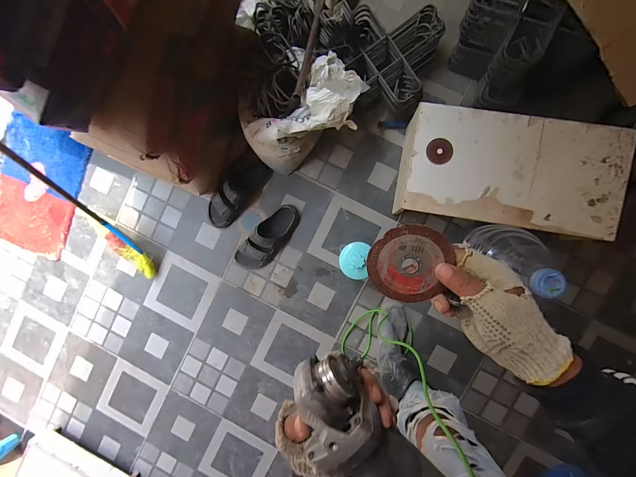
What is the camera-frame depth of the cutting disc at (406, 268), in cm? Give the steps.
Opposite edges: (366, 263), (456, 263)
Real size across the view ≈ 9.6 cm
Size in the image = 456 - 366 = 90 px
Focal length ≈ 280 px
Depth = focal length · real size / size in the image = 280 · 9.6 / 90 = 29.9 cm
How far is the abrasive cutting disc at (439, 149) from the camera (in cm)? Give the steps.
Opposite edges: (425, 151), (453, 151)
Real size across the view ≈ 8.2 cm
Size in the image = 453 - 425 = 28 px
Depth = focal length · real size / size in the image = 280 · 8.2 / 28 = 82.0 cm
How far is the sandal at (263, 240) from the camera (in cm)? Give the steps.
Opposite edges: (296, 208), (242, 266)
Real size across the view ≈ 29.7 cm
Size in the image = √((296 - 242)² + (266 - 208)²) = 79 px
Depth = focal length · real size / size in the image = 280 · 29.7 / 79 = 105.3 cm
